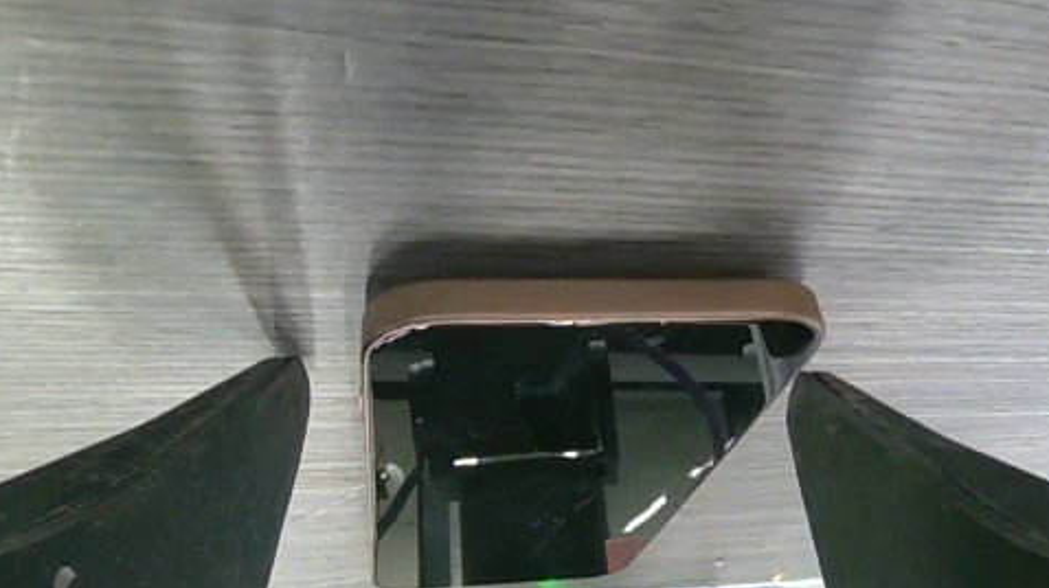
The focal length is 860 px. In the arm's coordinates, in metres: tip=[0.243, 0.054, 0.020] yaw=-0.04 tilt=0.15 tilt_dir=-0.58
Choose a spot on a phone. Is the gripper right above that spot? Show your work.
Phone: at (547, 417)
Where the gripper would land: (542, 379)
Gap right in the picture ~ 0.000 m
Gap up in the picture ~ -0.010 m
Picture right, in the arm's axes = (cos(yaw), sin(yaw)) = (cos(-0.04), sin(-0.04)) = (0.999, -0.040)
Picture up, in the arm's axes = (-sin(yaw), cos(yaw)) = (0.040, 0.999)
Move = gap right * picture right + gap up * picture up = 0.000 * (0.999, -0.040) + (-0.010) * (0.040, 0.999) = (0.000, -0.010) m
New position = tip + move = (0.243, 0.054) + (0.000, -0.010) = (0.243, 0.044) m
Length of the move = sqrt(0.000**2 + (-0.010)**2) = 0.010 m
Lined up (within 0.02 m)? 0.010 < 0.02, so yes
